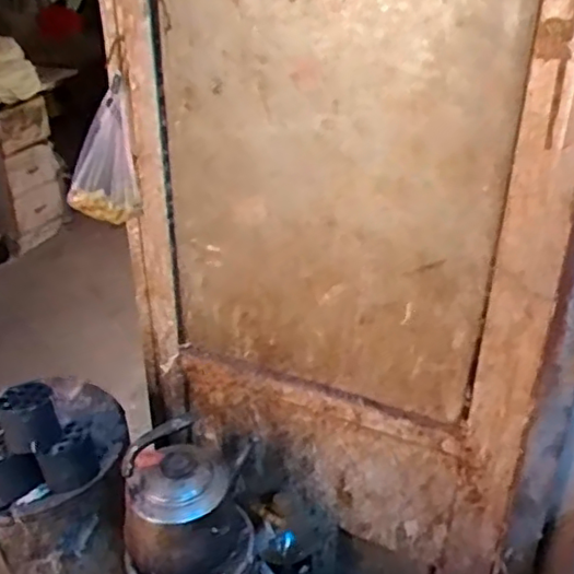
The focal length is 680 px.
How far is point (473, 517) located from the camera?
47.25 inches

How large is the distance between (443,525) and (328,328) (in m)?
0.434

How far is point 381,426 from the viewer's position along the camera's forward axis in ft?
4.046

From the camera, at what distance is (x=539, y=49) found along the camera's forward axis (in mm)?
839

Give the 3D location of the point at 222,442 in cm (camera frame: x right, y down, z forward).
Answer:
(-13.8, 33.3, 143.7)

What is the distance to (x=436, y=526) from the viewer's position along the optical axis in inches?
49.91

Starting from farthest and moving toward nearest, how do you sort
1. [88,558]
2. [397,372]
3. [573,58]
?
[88,558], [397,372], [573,58]

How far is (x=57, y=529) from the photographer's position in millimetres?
1231

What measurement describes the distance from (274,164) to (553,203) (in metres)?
0.427

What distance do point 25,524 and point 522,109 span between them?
1.067 m

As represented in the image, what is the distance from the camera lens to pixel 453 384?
111.6cm

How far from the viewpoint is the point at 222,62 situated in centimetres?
105.6

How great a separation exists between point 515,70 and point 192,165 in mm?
532

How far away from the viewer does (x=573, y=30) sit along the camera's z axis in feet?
2.668

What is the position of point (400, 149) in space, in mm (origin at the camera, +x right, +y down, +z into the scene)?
(169, -205, 1014)

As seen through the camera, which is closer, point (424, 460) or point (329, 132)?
point (329, 132)

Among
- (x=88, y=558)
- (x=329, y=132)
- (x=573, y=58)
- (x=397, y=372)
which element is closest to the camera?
(x=573, y=58)

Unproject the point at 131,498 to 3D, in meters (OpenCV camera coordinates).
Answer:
(-0.268, 0.365, 1.153)

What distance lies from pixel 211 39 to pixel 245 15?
0.076m

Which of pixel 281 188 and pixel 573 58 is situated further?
pixel 281 188

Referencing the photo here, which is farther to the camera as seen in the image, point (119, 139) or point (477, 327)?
point (119, 139)

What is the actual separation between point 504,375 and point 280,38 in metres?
0.616

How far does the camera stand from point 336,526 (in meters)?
1.414
